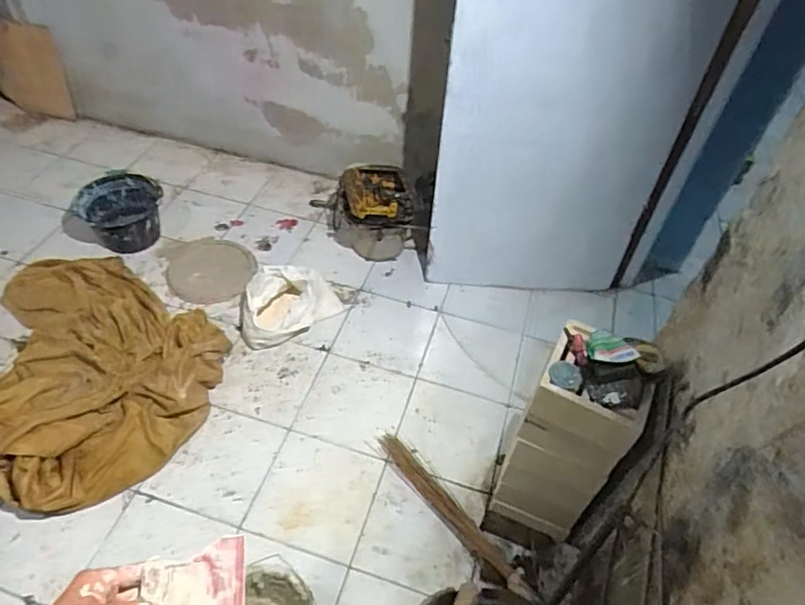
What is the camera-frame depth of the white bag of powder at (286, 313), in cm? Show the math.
Opposite edges: (239, 307), (344, 307)
Actual size parallel to the image plane ≈ 35.4 cm
Size in the image = 344 − 239 = 105 px
Focal length ≈ 550 px
Distance = focal length × actual size ÷ size in the image = 550 × 35.4 ÷ 105 = 185.4 cm
